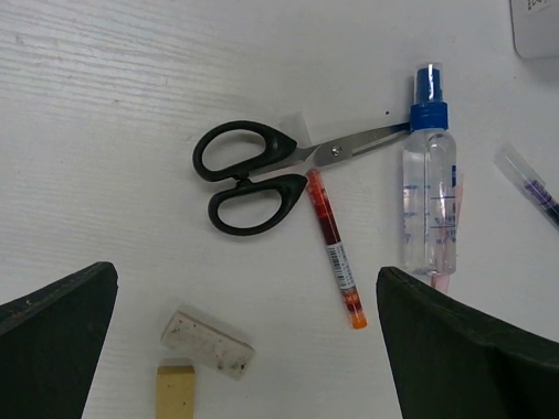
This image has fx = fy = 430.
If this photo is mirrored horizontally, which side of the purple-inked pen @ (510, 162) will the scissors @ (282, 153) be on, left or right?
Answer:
right
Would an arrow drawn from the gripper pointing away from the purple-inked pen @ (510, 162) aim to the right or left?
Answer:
left
